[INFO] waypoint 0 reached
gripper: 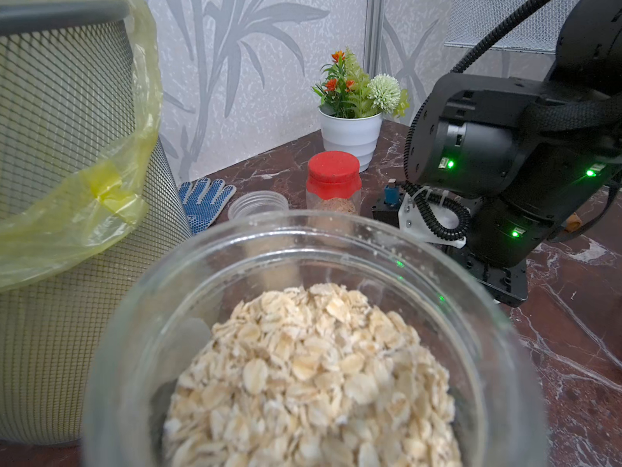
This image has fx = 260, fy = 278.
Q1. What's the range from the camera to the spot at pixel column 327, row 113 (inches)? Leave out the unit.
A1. 20.3

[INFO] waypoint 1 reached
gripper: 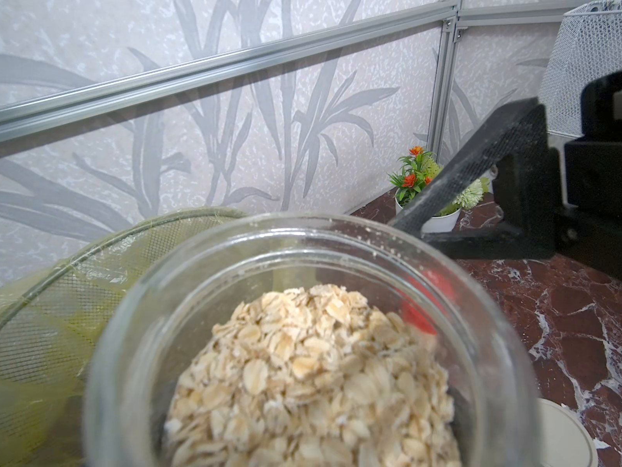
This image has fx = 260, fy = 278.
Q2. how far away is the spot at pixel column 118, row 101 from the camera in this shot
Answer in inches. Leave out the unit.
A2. 13.8

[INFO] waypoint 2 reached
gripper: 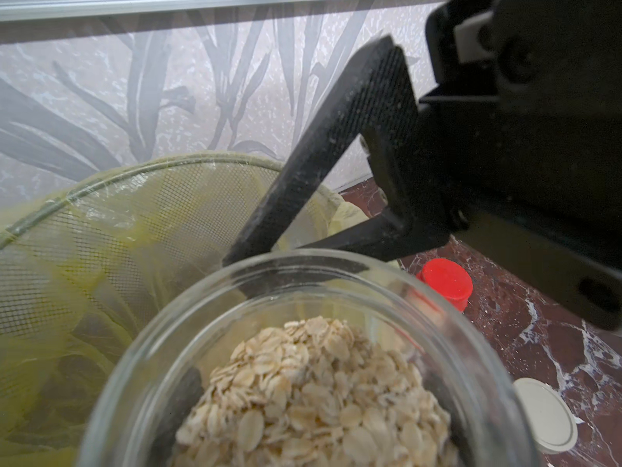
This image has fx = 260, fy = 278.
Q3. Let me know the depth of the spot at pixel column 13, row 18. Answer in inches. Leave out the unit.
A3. 9.9

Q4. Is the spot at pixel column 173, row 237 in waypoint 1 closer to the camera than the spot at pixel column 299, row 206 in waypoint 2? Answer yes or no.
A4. no

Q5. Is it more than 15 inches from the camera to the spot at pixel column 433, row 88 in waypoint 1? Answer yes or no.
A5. yes

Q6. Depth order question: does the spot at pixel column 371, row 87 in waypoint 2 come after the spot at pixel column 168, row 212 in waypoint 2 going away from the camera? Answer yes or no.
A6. no

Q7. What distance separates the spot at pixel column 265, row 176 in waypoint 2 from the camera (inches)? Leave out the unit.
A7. 10.0

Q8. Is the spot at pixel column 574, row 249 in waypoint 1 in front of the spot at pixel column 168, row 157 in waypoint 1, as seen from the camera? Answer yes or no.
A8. yes

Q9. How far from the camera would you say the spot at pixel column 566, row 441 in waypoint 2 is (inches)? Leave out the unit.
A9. 13.3

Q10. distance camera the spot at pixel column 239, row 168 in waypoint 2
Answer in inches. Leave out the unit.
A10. 10.1

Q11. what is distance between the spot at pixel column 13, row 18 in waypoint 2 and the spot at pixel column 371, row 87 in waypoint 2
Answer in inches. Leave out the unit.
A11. 14.9

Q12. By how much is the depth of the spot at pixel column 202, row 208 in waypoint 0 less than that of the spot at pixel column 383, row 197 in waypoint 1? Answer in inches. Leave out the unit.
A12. 10.2

